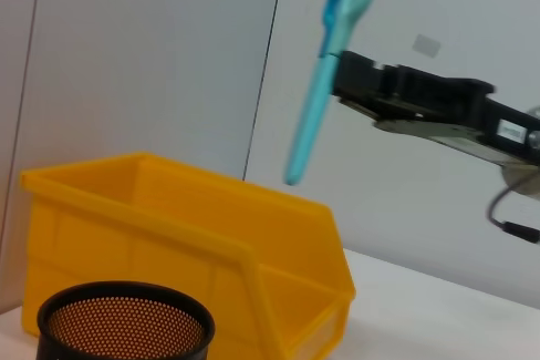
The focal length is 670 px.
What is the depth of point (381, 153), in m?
0.812
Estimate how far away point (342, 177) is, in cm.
83.0
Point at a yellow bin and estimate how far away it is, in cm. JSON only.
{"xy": [265, 234], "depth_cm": 54.7}
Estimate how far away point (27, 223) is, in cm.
52.0
